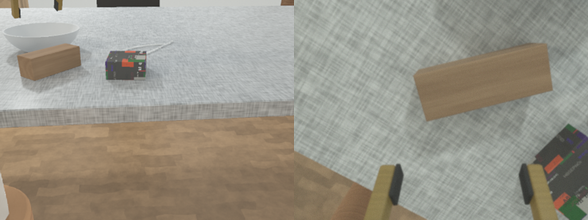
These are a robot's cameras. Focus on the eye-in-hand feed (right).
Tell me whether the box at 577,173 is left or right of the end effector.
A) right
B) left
A) right
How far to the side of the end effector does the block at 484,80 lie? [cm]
right 1.9 cm
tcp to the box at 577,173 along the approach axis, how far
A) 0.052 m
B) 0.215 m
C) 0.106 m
A) 0.052 m
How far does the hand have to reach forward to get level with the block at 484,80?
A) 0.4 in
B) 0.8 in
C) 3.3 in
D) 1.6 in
C) 3.3 in
